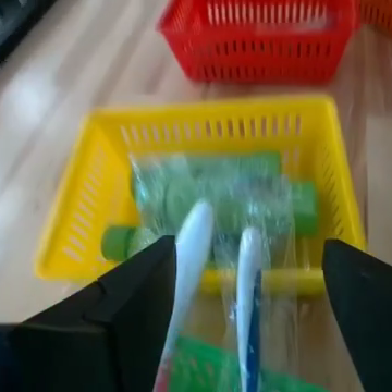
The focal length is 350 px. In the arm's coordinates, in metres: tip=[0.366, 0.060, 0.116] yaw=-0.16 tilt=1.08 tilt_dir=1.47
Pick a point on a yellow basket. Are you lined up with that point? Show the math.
Yellow basket: pixel (88, 196)
Going straight down, the gripper lands at: (261, 363)
Gap right in the image ≈ -0.095 m
Gap up in the image ≈ 0.082 m
Image right, in the arm's axes = (cos(yaw), sin(yaw)) = (cos(-0.16), sin(-0.16)) = (0.987, -0.159)
Image up, in the arm's axes = (-sin(yaw), cos(yaw)) = (0.159, 0.987)
Move = gap right · image right + gap up · image up = -0.095 · (0.987, -0.159) + 0.082 · (0.159, 0.987) = (-0.081, 0.096) m
New position = tip + move = (0.366, 0.060) + (-0.081, 0.096) = (0.285, 0.156) m
Length of the move = √((-0.081)² + 0.096²) = 0.126 m
Lined up (within 0.02 m)? 0.126 ≥ 0.02, so no
